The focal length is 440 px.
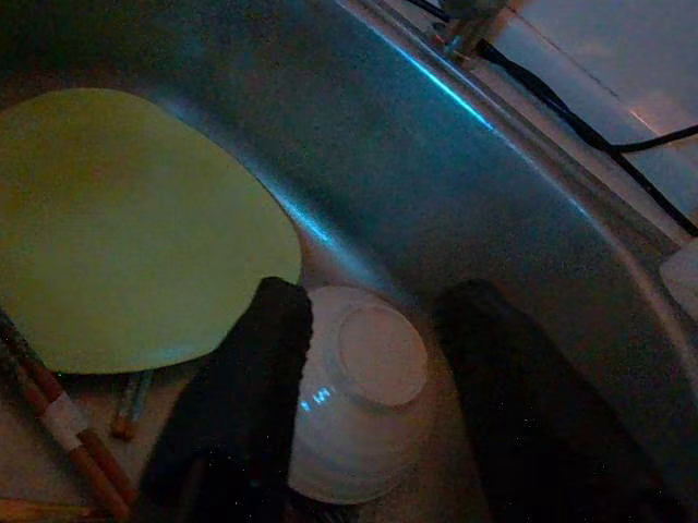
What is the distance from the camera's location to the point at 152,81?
1.110 feet

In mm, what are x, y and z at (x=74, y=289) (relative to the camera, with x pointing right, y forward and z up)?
(-149, 243, -19)

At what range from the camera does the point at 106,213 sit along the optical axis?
0.279 meters

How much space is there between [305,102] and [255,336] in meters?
0.268

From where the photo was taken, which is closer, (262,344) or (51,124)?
(262,344)

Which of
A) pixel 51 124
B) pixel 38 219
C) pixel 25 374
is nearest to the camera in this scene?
pixel 25 374

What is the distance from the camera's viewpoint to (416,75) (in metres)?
0.276

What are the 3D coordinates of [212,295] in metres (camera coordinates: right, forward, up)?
(-0.084, 0.279, -0.025)

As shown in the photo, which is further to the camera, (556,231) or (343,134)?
(343,134)

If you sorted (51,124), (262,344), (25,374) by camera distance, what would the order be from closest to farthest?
1. (262,344)
2. (25,374)
3. (51,124)

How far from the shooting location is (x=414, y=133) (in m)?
0.290

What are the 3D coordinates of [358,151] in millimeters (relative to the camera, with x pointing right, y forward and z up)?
(9, 314, 74)

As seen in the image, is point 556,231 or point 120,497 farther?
point 556,231

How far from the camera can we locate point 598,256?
0.851ft

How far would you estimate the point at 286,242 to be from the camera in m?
0.330

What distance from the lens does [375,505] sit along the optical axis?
0.275 meters

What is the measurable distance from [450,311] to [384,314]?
0.209 meters

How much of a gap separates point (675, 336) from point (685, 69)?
0.187 meters

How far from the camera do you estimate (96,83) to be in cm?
32.8

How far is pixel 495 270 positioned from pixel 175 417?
0.877ft

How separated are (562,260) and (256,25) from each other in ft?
0.836

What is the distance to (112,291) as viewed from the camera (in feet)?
0.823

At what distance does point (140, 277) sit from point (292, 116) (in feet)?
0.511
